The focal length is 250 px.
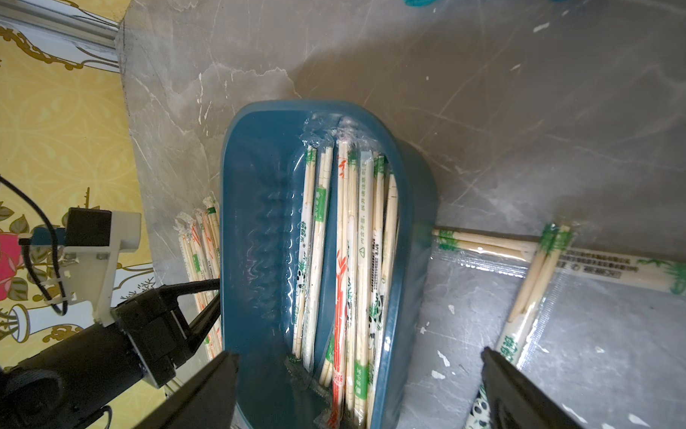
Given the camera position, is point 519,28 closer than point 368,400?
Yes

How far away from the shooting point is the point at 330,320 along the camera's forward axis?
237 millimetres

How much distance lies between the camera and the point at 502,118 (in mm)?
136

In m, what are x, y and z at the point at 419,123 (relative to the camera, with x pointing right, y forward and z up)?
(0.050, 0.164, 0.055)

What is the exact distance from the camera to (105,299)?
221 millimetres

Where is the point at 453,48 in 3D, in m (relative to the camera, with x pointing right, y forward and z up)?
(0.065, 0.148, 0.090)

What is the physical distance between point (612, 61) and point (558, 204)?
6.1cm

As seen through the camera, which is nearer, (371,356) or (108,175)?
(371,356)

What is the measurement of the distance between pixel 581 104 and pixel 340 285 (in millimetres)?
179

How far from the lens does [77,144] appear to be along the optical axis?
0.53 m

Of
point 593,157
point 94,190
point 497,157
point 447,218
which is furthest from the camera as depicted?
point 94,190

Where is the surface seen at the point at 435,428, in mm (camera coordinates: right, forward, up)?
(67, 179, -144)

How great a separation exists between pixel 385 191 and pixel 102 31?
0.74 m

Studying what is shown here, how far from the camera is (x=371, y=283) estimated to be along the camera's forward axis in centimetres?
19.0

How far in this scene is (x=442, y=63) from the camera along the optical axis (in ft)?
0.50

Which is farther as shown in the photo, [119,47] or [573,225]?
[119,47]

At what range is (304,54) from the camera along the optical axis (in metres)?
0.22

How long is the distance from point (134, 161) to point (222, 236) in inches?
21.41

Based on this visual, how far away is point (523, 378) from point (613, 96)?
12.0cm

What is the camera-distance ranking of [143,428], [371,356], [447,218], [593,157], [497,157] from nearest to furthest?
[143,428], [593,157], [497,157], [447,218], [371,356]

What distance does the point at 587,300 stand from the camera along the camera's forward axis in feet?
0.40

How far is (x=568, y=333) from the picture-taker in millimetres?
126

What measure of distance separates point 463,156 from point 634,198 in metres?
0.07
